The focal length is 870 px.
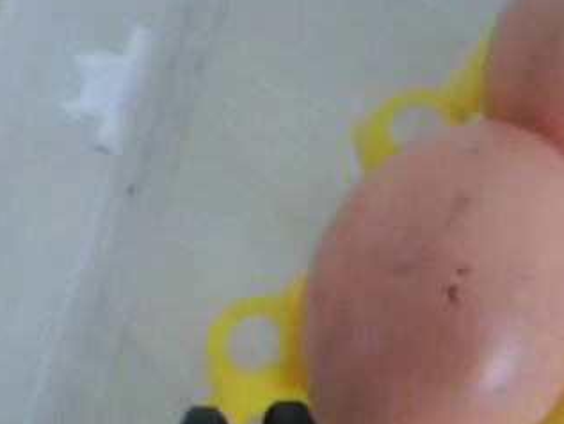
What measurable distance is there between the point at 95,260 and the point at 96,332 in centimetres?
1.8

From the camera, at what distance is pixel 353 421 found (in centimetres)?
12.6

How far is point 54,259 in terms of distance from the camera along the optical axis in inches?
8.28

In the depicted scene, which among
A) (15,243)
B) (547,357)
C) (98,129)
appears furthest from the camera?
(15,243)

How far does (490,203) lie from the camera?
0.123 m

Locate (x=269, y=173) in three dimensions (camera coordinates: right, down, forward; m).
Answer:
(-0.003, -0.009, 0.212)

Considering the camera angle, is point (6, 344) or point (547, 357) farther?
point (6, 344)

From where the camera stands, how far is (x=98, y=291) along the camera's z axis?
20.5 centimetres

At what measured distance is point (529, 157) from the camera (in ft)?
0.422

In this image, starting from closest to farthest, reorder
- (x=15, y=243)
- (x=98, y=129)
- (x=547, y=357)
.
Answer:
(x=547, y=357)
(x=98, y=129)
(x=15, y=243)

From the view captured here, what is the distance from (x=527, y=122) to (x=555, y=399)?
0.045 m

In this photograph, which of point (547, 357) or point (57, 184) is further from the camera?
point (57, 184)

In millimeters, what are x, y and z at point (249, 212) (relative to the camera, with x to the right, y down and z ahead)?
(-8, 0, 208)

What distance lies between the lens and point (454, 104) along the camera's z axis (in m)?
0.168

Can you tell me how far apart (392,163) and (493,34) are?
0.034 metres

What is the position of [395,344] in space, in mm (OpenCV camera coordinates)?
(16, 18, 122)

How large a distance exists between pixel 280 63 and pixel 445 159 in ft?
0.333

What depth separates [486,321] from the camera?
12.0 cm

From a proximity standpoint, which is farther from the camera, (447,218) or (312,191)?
(312,191)

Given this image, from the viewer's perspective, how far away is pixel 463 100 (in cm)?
16.7

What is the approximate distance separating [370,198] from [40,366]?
0.335 feet

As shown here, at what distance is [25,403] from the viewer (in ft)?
0.644

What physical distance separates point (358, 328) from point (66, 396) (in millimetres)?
95
